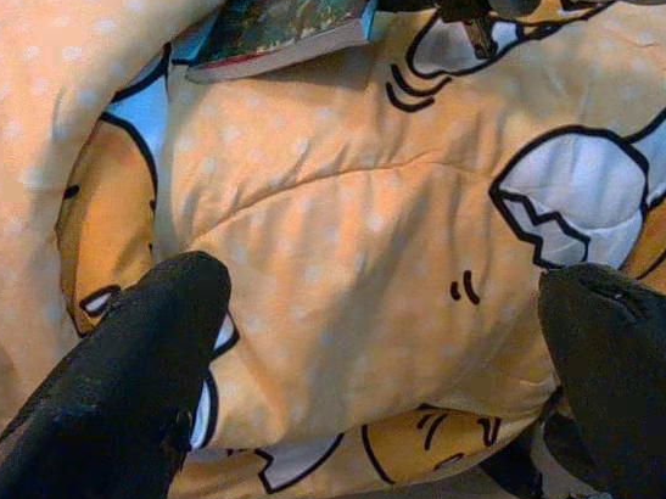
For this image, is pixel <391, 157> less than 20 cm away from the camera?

no

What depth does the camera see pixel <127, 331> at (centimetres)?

Its depth is about 7.0 cm.

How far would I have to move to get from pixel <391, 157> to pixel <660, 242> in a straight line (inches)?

It comes to 8.4 in.

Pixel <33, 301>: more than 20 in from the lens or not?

no

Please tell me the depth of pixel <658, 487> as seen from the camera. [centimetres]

It's about 6.6 cm away.

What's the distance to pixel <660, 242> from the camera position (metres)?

Looks like 0.363 m.

